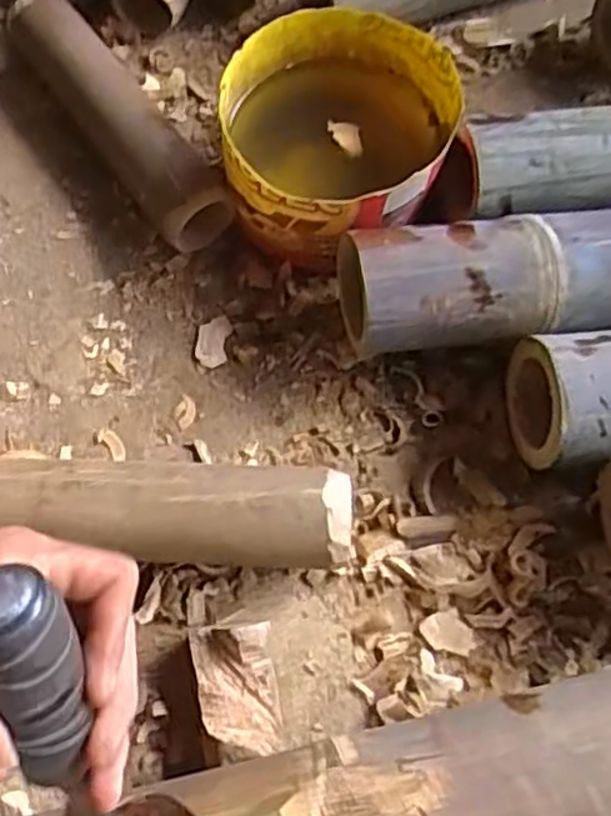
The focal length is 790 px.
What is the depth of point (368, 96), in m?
0.49
